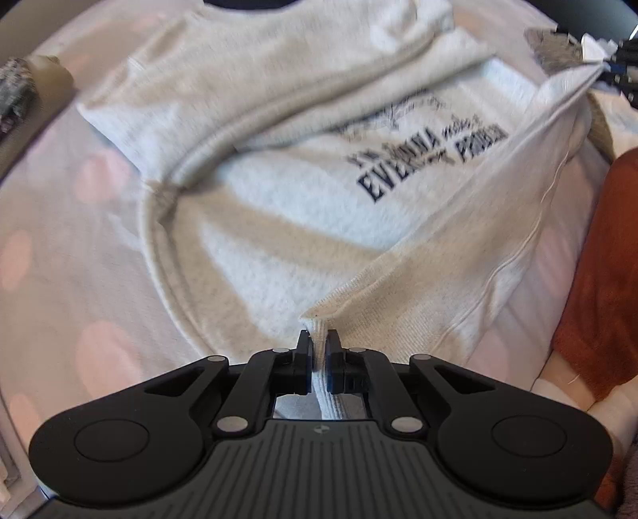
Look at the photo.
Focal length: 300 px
- how much deeper in the frame is the spot at pixel (440,76) than the spot at pixel (104,238)
Measure in inches.
- 2.7 inches
- Range to the spot at pixel (243,423)? Measure in inches.
- 2.3 inches
- What's the depth to the spot at pixel (331,187)? Measure in inches.
- 8.2 inches
- Estimate depth: the spot at pixel (472,38). Measure in inches.
- 11.8 inches
- camera to the spot at pixel (406,81) distance pls
Measure in inches.
- 10.0 inches
